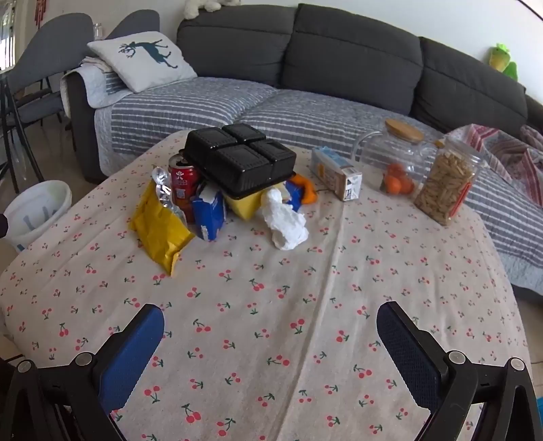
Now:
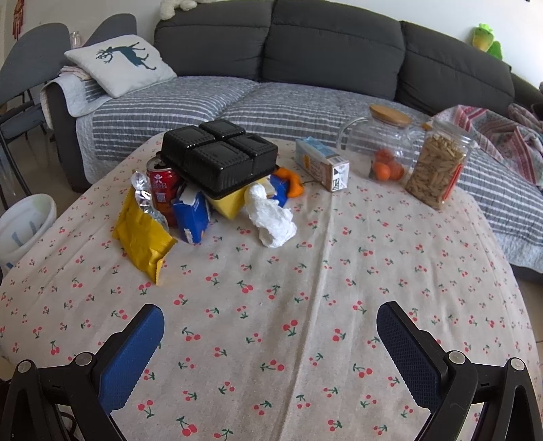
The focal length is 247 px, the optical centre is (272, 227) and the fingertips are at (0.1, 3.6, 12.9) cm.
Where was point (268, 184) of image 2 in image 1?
[284, 189]
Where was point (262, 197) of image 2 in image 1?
[278, 201]
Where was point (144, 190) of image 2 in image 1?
[165, 185]
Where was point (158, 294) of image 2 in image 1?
[172, 286]
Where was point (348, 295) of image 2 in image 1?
[353, 299]
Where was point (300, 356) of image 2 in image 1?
[304, 353]
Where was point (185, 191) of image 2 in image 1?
[205, 189]
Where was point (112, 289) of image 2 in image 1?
[126, 278]
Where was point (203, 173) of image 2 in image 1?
[224, 174]
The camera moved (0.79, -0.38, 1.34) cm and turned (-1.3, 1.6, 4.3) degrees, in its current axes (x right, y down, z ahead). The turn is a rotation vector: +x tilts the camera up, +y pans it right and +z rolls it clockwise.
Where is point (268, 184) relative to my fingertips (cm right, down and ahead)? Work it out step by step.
In image 1: (284, 189)
Lens distortion: small
With the camera's turn undone = (284, 189) rotated by (1.3, -1.6, -4.3) degrees = (274, 183)
Disparity in x = 274 - 268 = 6 px, too small to triangulate
Depth ≈ 32.5 cm
Right of the camera = (x - centre x) * depth / focal length = (268 - 272) * 32.5 / 247 = -0.5 cm
Down from the camera = (y - centre y) * depth / focal length = (184 - 227) * 32.5 / 247 = -5.7 cm
From the fingertips = (right, down, depth) - fingertips = (-0.5, -5.7, 32.5) - (0.1, 3.6, 12.9) = (-0.6, -9.3, 19.6) cm
Between the fingers? no
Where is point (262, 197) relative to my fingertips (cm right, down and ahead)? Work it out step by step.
In image 1: (278, 201)
Lens distortion: small
With the camera's turn undone = (278, 201) rotated by (1.3, -1.6, -4.3) degrees = (269, 195)
Disparity in x = 269 - 262 = 7 px, too small to triangulate
Depth ≈ 28.8 cm
Right of the camera = (x - centre x) * depth / focal length = (262 - 272) * 28.8 / 247 = -1.2 cm
Down from the camera = (y - centre y) * depth / focal length = (197 - 227) * 28.8 / 247 = -3.5 cm
From the fingertips = (right, down, depth) - fingertips = (-1.2, -3.5, 28.8) - (0.1, 3.6, 12.9) = (-1.3, -7.1, 15.9) cm
Between the fingers? no
